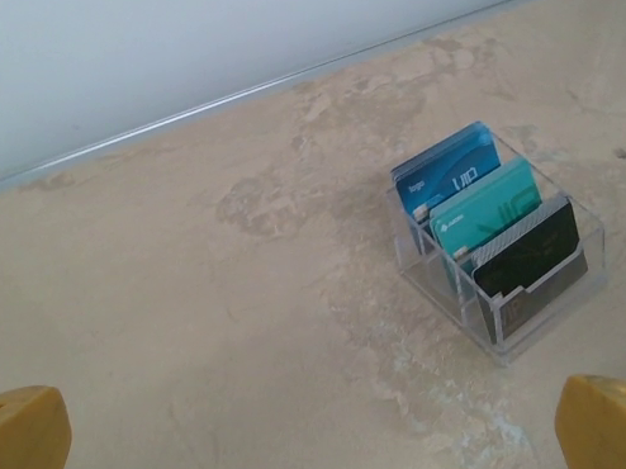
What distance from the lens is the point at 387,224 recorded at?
0.397m

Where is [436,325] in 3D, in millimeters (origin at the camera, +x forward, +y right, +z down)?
(334, 83, 61)

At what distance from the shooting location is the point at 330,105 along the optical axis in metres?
0.511

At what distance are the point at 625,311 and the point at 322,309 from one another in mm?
201

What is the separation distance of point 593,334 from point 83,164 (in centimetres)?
46.0

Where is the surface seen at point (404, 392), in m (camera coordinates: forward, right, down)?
(0.306, 0.056, 0.097)

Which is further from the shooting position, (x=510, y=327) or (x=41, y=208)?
(x=41, y=208)

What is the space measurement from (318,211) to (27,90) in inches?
13.88

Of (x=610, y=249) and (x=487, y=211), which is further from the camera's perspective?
(x=610, y=249)

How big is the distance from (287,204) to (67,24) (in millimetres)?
302

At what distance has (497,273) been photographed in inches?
11.83

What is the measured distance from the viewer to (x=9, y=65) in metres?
0.488

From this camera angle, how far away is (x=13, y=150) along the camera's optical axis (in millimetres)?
549

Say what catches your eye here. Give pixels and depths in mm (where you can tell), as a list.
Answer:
- blue credit card (447,180): 335 mm
- clear card holder (542,307)

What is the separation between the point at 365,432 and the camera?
292 mm

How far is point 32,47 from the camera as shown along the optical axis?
48.7 cm

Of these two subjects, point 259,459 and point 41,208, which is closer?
point 259,459

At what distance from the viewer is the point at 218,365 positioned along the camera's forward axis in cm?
32.8
